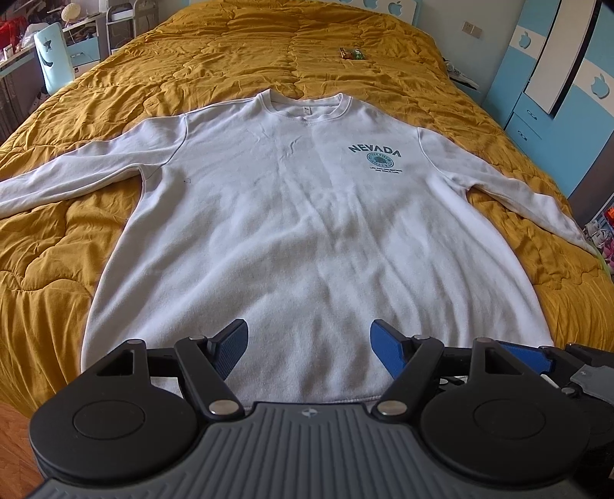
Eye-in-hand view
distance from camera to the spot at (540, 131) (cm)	131
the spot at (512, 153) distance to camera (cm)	66
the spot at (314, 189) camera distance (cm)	37
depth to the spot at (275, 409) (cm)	6
